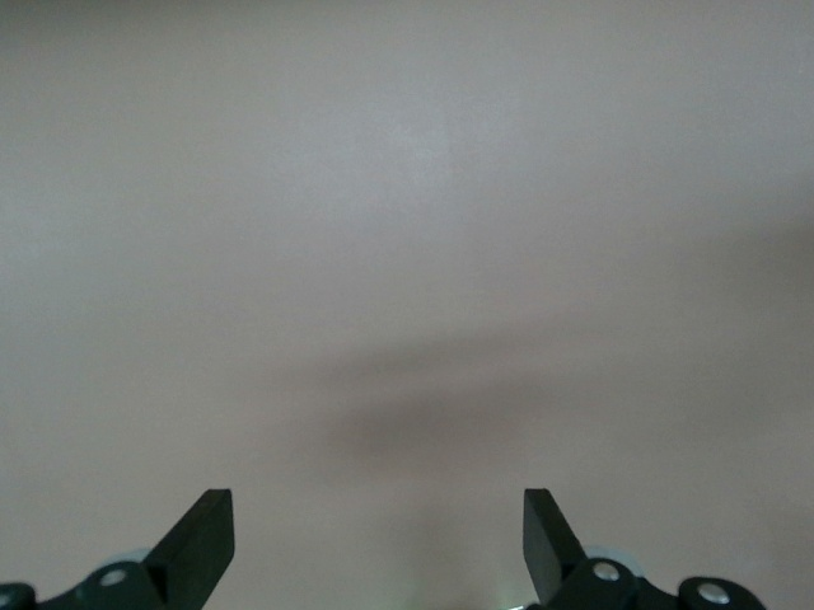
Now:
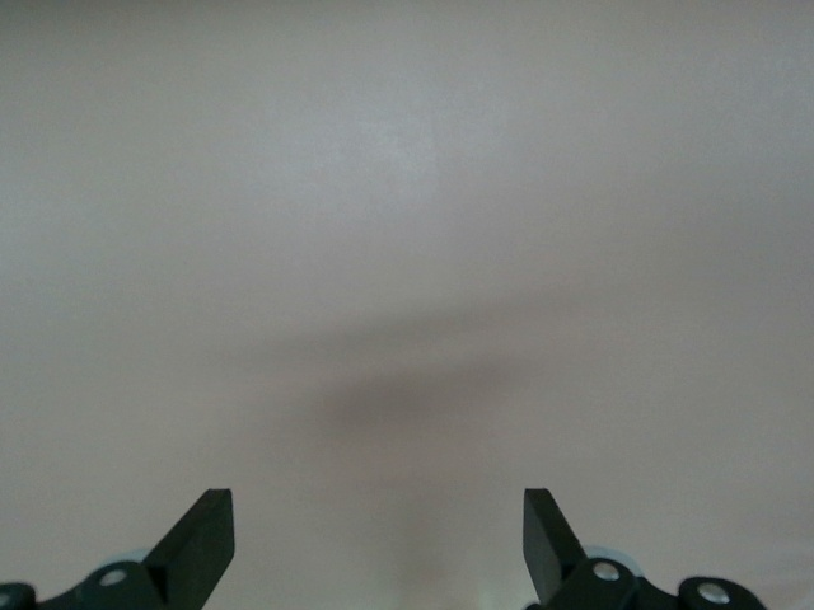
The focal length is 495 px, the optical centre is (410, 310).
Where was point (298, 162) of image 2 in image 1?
[314, 148]
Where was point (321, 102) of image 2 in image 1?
[335, 90]
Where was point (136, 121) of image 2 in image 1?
[161, 113]
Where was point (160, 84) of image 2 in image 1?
[183, 77]
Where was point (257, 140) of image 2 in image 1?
[275, 128]
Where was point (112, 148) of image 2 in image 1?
[138, 139]
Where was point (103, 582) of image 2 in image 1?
on the gripper
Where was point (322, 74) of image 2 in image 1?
[337, 62]
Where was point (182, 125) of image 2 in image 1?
[204, 115]
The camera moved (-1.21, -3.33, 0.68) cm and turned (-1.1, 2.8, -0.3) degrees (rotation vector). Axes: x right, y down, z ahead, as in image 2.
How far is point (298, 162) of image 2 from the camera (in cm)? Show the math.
In image 1: (314, 148)
Lens distortion: small
Corrected for the turn = (314, 148) rotated by (1.1, -2.8, 0.3) degrees = (289, 135)
Parallax in y = 135 - 162 = -27 px
Pixels from centre = 135 - 310 = -175 px
Depth = (focal length · move down - pixels from centre · move ahead) / parallax = (495 · (-3.33) - (-175) · 0.68) / (-27) = (-1648.35 - (-119)) / (-27) = -1529.35 / (-27) = 56.6 cm
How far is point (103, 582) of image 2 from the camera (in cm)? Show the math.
In image 1: it moves with the camera, so can't triangulate
Depth ≈ 10.4 cm
